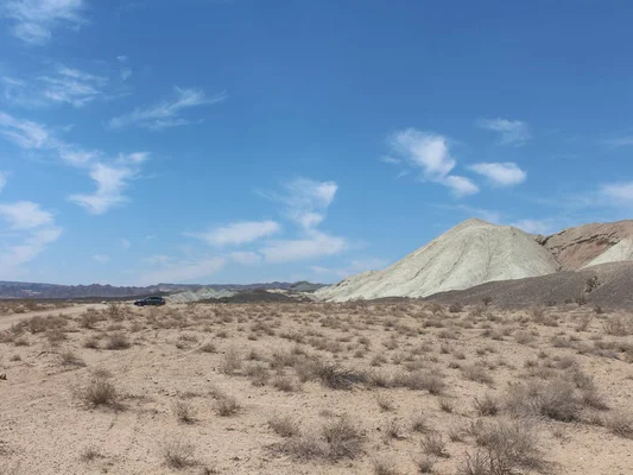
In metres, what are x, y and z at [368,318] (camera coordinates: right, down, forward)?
(3.00, 4.68, 32.16)

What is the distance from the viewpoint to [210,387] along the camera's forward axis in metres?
13.0

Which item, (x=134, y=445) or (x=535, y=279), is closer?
(x=134, y=445)

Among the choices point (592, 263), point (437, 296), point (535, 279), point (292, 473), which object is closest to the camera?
point (292, 473)

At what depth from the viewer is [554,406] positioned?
10.8 meters

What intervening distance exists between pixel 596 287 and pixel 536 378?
34.9 metres

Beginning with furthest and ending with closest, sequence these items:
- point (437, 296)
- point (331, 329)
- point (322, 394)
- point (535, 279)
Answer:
point (437, 296)
point (535, 279)
point (331, 329)
point (322, 394)

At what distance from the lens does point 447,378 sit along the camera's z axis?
48.0 ft

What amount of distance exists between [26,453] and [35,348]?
12199 millimetres

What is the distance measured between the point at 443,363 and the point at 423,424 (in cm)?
723

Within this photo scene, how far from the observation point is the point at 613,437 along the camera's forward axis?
383 inches

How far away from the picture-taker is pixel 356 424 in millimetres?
10110

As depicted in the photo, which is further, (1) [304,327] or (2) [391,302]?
(2) [391,302]

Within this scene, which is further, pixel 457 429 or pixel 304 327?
pixel 304 327

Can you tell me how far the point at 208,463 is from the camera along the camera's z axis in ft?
26.3

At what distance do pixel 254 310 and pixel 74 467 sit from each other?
108ft

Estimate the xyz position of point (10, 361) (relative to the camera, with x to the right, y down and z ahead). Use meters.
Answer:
(-9.12, 3.70, 16.44)

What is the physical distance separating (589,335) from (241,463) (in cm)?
1998

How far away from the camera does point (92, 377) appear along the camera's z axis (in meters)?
14.0

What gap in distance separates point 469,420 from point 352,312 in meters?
27.9

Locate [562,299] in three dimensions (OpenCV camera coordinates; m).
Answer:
(19.54, 4.96, 44.81)

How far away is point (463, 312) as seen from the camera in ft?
128

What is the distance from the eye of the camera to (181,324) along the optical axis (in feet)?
89.9
